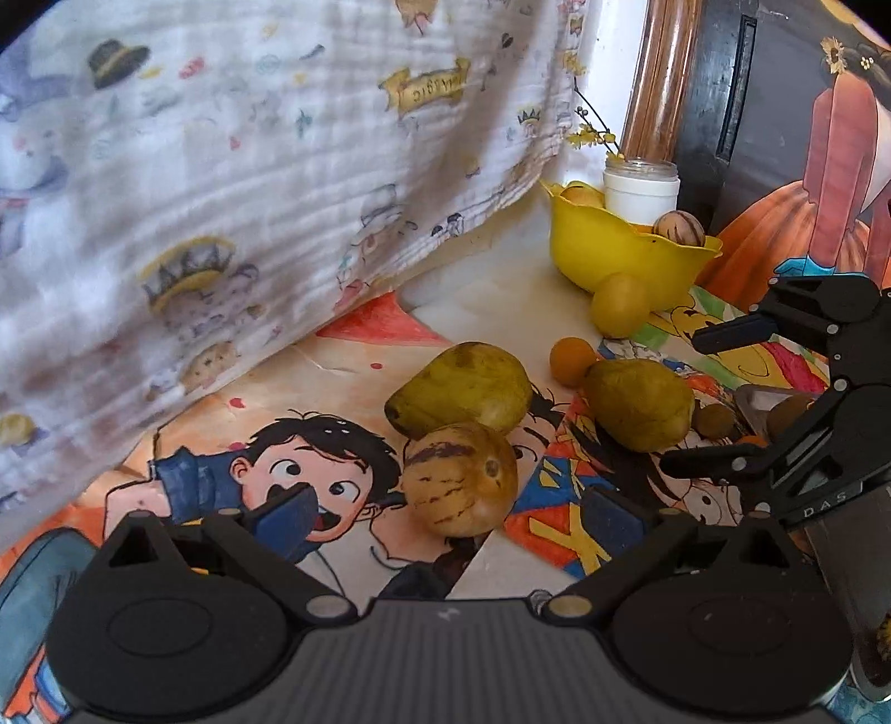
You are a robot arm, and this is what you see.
Is the striped brown-yellow melon fruit at (459, 476) wider than 1.1 inches in width? True or false?
True.
On screen, is the striped brown-yellow melon fruit at (459, 476) positioned down or up compared with the yellow fruit at (620, 305)?
Down.
To get to the striped brown-yellow melon fruit at (459, 476), must the yellow fruit at (620, 305) move right or left in the picture?
Left.
